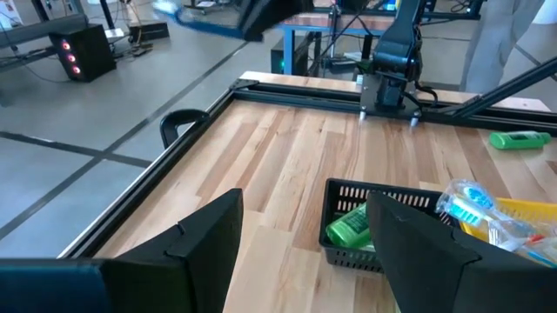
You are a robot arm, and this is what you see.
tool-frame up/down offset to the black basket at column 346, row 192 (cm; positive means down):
12
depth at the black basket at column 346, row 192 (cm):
39
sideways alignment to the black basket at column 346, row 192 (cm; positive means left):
-8
